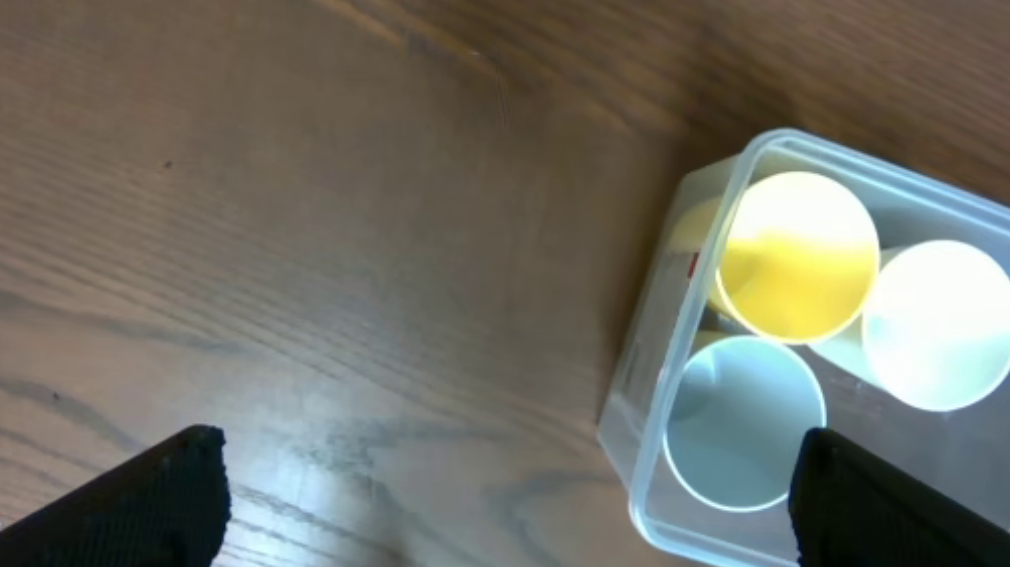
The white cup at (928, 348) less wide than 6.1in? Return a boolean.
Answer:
True
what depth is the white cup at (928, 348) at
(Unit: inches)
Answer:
Approximately 11.4in.
